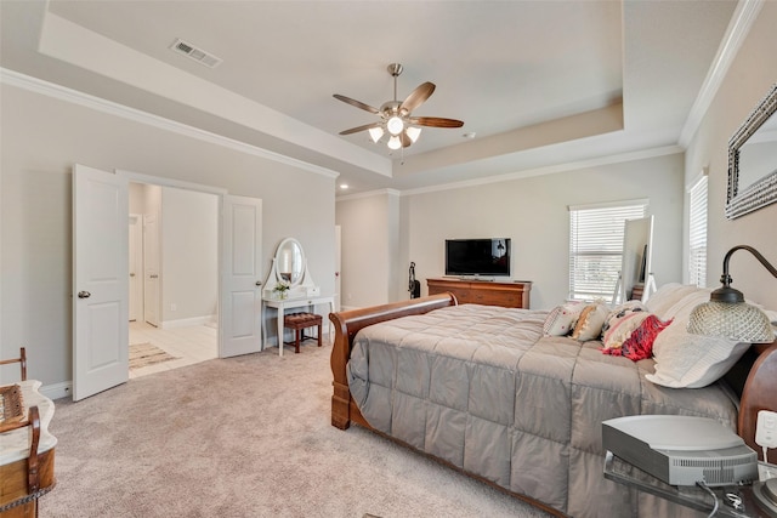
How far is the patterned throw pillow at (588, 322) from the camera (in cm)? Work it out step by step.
Opposite edges: (599, 302), (582, 341)
True span ≈ 28.1 cm
Span in pixels = √((599 − 582)² + (341 − 302)²) = 43 px
Focal length ≈ 330 px
Distance = focal length × true span / span in pixels = 330 × 28.1 / 43 = 215.7 cm
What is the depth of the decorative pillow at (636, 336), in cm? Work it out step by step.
Opposite edges: (601, 351), (671, 320)
True span ≈ 40.8 cm
Span in pixels = √((671 − 601)² + (351 − 320)²) = 77 px
Distance = focal length × true span / span in pixels = 330 × 40.8 / 77 = 174.9 cm
